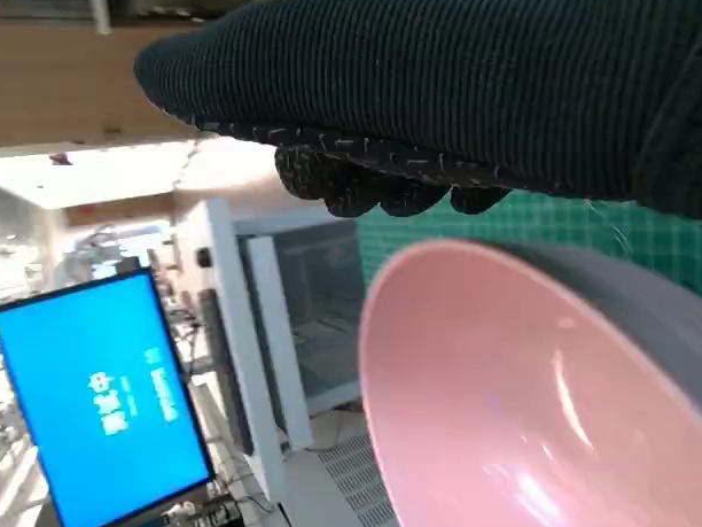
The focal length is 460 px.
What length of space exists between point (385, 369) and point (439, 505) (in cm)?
6.4

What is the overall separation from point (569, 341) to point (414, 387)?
2.57 inches

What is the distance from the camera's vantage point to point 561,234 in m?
0.219

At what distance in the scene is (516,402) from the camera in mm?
190

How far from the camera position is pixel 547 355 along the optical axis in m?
0.174

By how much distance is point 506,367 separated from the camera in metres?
0.185

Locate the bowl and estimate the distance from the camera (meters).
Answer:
(525, 412), 0.189 meters

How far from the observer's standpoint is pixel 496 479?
19.8 cm

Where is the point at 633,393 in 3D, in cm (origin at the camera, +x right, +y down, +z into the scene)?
(9.5, 4.4, 15.5)

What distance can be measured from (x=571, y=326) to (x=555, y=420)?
0.046 metres

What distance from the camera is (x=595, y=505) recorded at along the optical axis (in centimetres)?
17.3

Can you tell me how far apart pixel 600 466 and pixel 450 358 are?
0.217 feet

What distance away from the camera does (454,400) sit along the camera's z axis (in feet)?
0.650

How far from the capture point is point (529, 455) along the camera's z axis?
0.192m

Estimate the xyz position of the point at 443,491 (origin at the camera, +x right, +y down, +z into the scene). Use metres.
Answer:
(0.040, 0.099, 0.199)
